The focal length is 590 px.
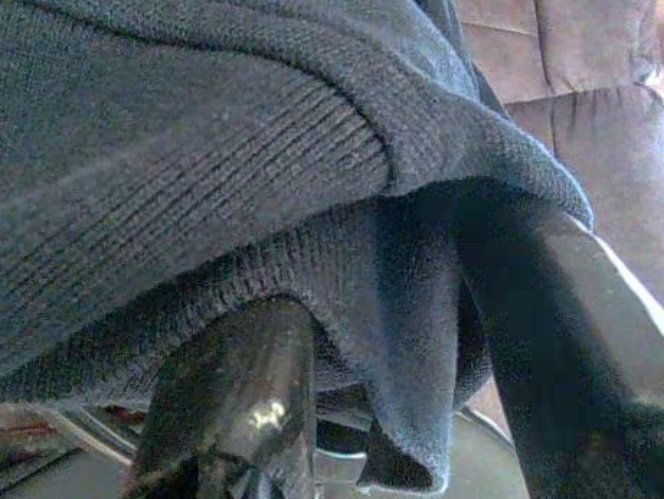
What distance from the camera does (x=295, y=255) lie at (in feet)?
0.225

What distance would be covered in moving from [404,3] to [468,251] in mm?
43

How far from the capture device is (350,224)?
0.258 ft

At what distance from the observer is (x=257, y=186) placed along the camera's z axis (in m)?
0.061

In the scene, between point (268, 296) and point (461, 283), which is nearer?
point (268, 296)

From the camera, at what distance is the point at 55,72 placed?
77 mm

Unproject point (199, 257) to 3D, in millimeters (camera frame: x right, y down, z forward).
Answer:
(-14, 1, 61)

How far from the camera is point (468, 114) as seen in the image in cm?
7.5

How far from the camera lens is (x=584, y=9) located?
87.6 cm

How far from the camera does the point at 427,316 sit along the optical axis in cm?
9.9

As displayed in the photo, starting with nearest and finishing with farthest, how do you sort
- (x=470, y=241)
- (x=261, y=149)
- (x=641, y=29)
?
(x=261, y=149) → (x=470, y=241) → (x=641, y=29)

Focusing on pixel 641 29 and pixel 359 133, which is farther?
pixel 641 29

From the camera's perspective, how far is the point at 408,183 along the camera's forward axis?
6.7 centimetres

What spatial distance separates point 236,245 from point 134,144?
17mm

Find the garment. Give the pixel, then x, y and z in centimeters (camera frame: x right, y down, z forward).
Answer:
(130,91), at (-2.6, -2.0, 7.2)

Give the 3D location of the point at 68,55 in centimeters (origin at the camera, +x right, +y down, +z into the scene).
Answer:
(-3.6, -2.6, 7.7)

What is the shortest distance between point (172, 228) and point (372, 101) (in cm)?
2.5
